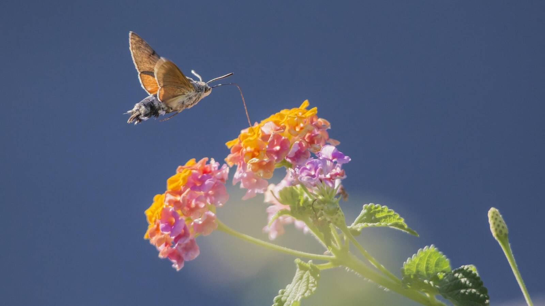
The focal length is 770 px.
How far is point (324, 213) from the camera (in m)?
0.217
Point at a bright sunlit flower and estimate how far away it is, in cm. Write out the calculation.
Pixel: (186, 210)
Endpoints: (161, 257), (212, 159)
Size in the image = sqrt((212 - 161)**2 + (257 - 159)**2) = 110 px
Actual size ~ 3.2 cm
Distance = focal length * actual size / size in the image = 770 * 3.2 / 110 = 22.4 cm
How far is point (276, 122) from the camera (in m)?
0.228
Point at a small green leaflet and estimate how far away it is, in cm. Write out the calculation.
Pixel: (378, 219)
Endpoints: (356, 218), (417, 233)
Size in the image = sqrt((417 - 356)**2 + (233 - 218)**2) = 63 px
Actual size ~ 1.8 cm
Distance = focal length * actual size / size in the image = 770 * 1.8 / 63 = 22.0 cm
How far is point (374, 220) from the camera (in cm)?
22.3
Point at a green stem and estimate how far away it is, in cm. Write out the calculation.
Pixel: (271, 245)
Endpoints: (217, 227), (334, 259)
Size in the image = sqrt((334 - 217)**2 + (259 - 227)**2) = 121 px
Actual size ~ 3.5 cm
Distance = focal length * actual size / size in the image = 770 * 3.5 / 121 = 22.3 cm
